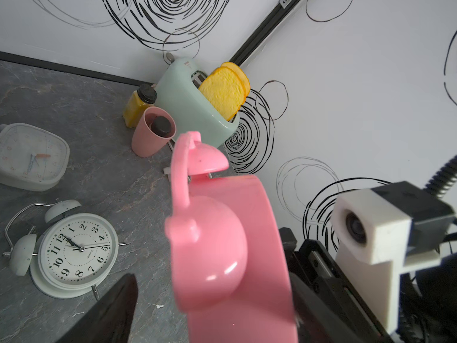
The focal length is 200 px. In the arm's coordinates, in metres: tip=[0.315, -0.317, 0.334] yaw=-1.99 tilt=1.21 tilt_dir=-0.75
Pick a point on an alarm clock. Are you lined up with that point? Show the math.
Alarm clock: at (25, 162)
Where the gripper would land if lowered straight down: (69, 306)
Offset right in the picture: about -0.129 m
Offset up in the picture: about 0.170 m
Picture right, in the arm's axes = (cos(yaw), sin(yaw)) = (cos(-1.99), sin(-1.99)) = (-0.407, -0.913)
Picture up, in the arm's axes = (-sin(yaw), cos(yaw)) = (0.913, -0.407)
Move = offset right * picture right + offset up * picture up = -0.129 * (-0.407, -0.913) + 0.170 * (0.913, -0.407) = (0.208, 0.049) m
Goal = tip + move = (0.315, -0.317) + (0.208, 0.049) = (0.523, -0.268) m
Distance to move = sqrt(0.208^2 + 0.049^2) = 0.214 m
Lined up (within 0.02 m)? 0.214 >= 0.02, so no
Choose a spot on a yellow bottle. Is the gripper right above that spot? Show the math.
Yellow bottle: at (143, 98)
Where the gripper would land if lowered straight down: (69, 306)
Offset right in the picture: about -0.003 m
Offset up in the picture: about 0.360 m
Picture right, in the arm's axes = (cos(yaw), sin(yaw)) = (cos(-1.99), sin(-1.99)) = (-0.407, -0.913)
Picture up, in the arm's axes = (-sin(yaw), cos(yaw)) = (0.913, -0.407)
Move = offset right * picture right + offset up * picture up = -0.003 * (-0.407, -0.913) + 0.360 * (0.913, -0.407) = (0.330, -0.144) m
Goal = tip + move = (0.315, -0.317) + (0.330, -0.144) = (0.645, -0.461) m
Distance to move = sqrt(0.330^2 + (-0.144)^2) = 0.360 m
Lined up (within 0.02 m)? 0.360 >= 0.02, so no
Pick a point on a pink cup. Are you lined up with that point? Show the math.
Pink cup: at (147, 142)
Where the gripper would land if lowered straight down: (69, 306)
Offset right in the picture: about 0.038 m
Offset up in the picture: about 0.282 m
Picture right, in the arm's axes = (cos(yaw), sin(yaw)) = (cos(-1.99), sin(-1.99)) = (-0.407, -0.913)
Picture up, in the arm's axes = (-sin(yaw), cos(yaw)) = (0.913, -0.407)
Move = offset right * picture right + offset up * picture up = 0.038 * (-0.407, -0.913) + 0.282 * (0.913, -0.407) = (0.242, -0.149) m
Goal = tip + move = (0.315, -0.317) + (0.242, -0.149) = (0.557, -0.466) m
Distance to move = sqrt(0.242^2 + (-0.149)^2) = 0.284 m
Lined up (within 0.02 m)? 0.284 >= 0.02, so no
